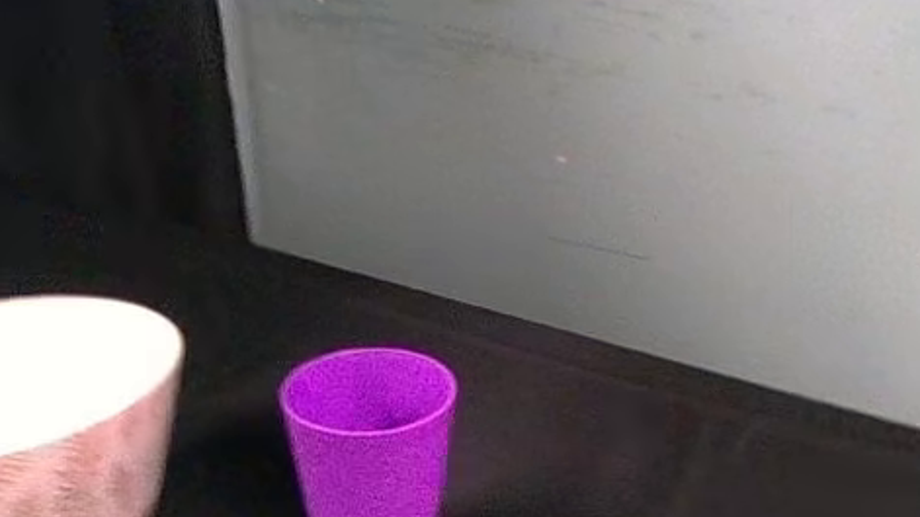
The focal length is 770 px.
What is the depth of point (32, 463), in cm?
25.5
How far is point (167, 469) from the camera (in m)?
0.372
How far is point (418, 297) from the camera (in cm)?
55.2
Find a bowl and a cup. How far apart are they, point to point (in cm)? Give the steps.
Bowl: at (43, 391), depth ≈ 35.4 cm
Cup: at (370, 410), depth ≈ 33.0 cm
Offset in the image plane ≈ 15.7 cm
Depth offset = 35.4 − 33.0 = 2.4 cm
Total distance = √(offset in the image plane² + depth offset²) = √(15.7² + 2.4²) = 15.9 cm
